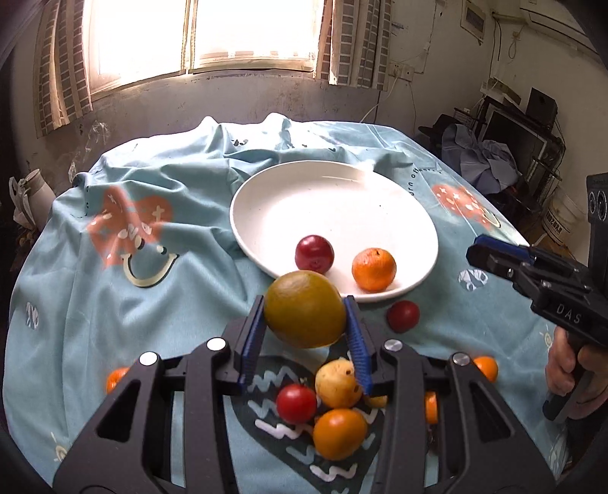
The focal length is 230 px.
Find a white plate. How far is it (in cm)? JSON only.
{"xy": [351, 206], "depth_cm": 33.0}
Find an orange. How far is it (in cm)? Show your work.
Position in the image: (374, 266)
Opposite edges: (351, 269), (396, 269)
Size in pixels = 396 − 351 = 45 px
Real size ≈ 4.3 cm
Distance = focal length × real size ÷ size in pixels = 230 × 4.3 ÷ 45 = 22.0 cm
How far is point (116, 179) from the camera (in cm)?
31.1
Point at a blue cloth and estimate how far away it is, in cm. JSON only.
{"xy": [146, 218], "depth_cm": 24.8}
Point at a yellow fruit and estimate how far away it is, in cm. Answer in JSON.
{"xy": [304, 311], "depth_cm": 9.7}
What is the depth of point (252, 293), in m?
0.213
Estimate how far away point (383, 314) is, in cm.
21.3
